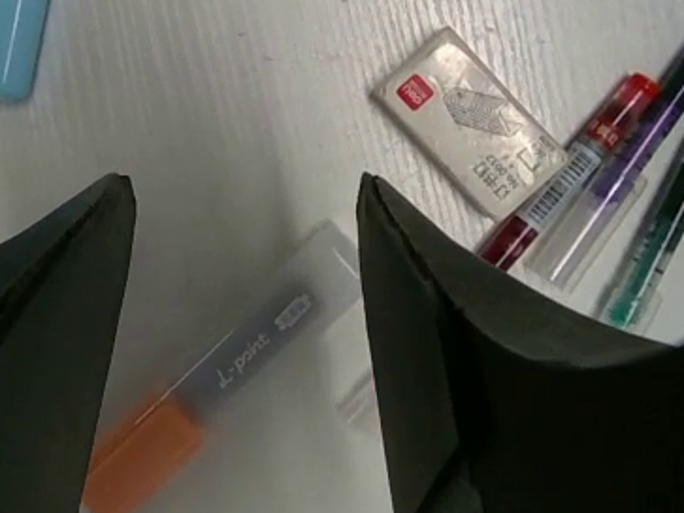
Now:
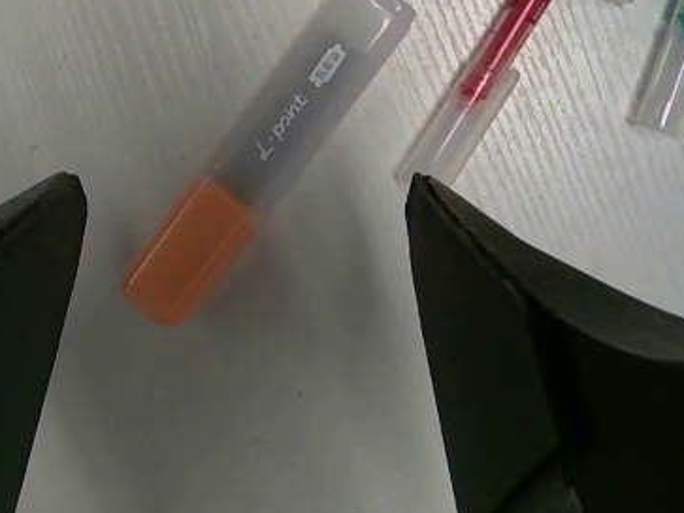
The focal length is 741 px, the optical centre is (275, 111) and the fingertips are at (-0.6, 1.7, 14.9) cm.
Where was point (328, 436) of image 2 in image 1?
out of view
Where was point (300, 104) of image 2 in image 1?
[263, 343]
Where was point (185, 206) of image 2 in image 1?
[143, 420]
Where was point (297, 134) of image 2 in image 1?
[256, 366]
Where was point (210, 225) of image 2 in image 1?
[162, 444]
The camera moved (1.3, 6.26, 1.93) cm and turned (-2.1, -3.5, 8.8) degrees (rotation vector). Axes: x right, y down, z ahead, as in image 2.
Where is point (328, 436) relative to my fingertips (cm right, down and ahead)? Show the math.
Same point in image 1: out of view, so can't triangulate
Estimated depth ≈ 22.5 cm
Right of the camera = (x - centre x) * depth / focal length = (328 - 275) * 22.5 / 741 = 1.6 cm
Down from the camera = (y - centre y) * depth / focal length = (436 - 111) * 22.5 / 741 = 9.9 cm
From the fingertips = (right, down, depth) - fingertips = (1.6, 9.9, 22.5) - (-0.6, 1.7, 14.9) = (2.2, 8.2, 7.6) cm
Between the fingers? no
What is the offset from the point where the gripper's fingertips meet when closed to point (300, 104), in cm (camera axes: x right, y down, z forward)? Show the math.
Same point in image 1: (263, 343)
Lens distortion: small
With the camera's turn undone = (263, 343) rotated by (2.1, 3.5, -8.8) degrees = (341, 310)
Shift in y = 310 - 104 = 206 px
Pixels from centre = 310 - 111 = 199 px
Depth = (focal length * move down - pixels from centre * move ahead) / shift = (741 * 6.26 - 199 * 1.93) / 206 = (4638.66 - 384.07) / 206 = 4254.59 / 206 = 20.7 cm
Right of the camera = (x - centre x) * depth / focal length = (300 - 275) * 20.7 / 741 = 0.7 cm
Down from the camera = (y - centre y) * depth / focal length = (104 - 111) * 20.7 / 741 = -0.2 cm
From the fingertips = (right, down, depth) - fingertips = (0.7, -0.2, 20.7) - (-0.6, 1.7, 14.9) = (1.3, -1.9, 5.8) cm
Between the fingers? no
